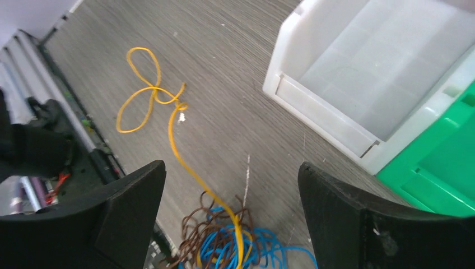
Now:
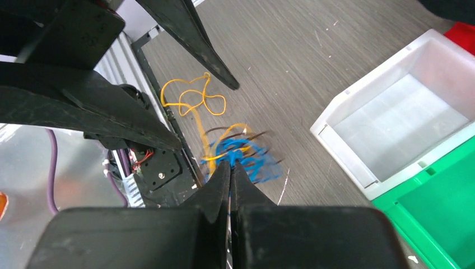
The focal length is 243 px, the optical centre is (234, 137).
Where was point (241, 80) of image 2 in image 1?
[167, 52]
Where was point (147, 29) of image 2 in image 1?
[52, 23]
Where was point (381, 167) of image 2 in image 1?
[378, 121]
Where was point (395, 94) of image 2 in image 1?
[375, 15]
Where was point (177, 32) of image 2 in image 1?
moved
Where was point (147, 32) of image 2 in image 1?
[53, 26]
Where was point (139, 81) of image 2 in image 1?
[47, 88]
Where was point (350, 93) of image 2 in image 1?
[304, 12]
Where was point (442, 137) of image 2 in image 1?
[458, 55]
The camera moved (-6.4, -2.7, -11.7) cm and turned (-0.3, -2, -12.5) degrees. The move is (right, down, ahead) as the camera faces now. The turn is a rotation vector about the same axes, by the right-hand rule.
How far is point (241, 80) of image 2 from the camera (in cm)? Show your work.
In image 1: (167, 52)
Lens distortion: small
With the camera's turn undone = (167, 52) rotated by (0.3, 2, 12.5) degrees = (196, 40)
Parallax in x = 196 - 241 = -45 px
Pixels from centre = 196 - 234 = -38 px
Depth = (focal length * move right - pixels from centre * move ahead) / parallax = (243 * (-6.4) - (-38) * (-11.7)) / (-45) = (-1555.2 - 444.6) / (-45) = -1999.8 / (-45) = 44.4 cm
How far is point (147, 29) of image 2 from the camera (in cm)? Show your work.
In image 1: (52, 23)
Lens distortion: small
With the camera's turn undone = (52, 23) rotated by (0.3, 2, 12.5) degrees = (93, -11)
Parallax in x = 93 - 147 = -54 px
Pixels from centre = 93 - 234 = -141 px
Depth = (focal length * move right - pixels from centre * move ahead) / parallax = (243 * (-6.4) - (-141) * (-11.7)) / (-54) = (-1555.2 - 1649.7) / (-54) = -3204.9 / (-54) = 59.4 cm
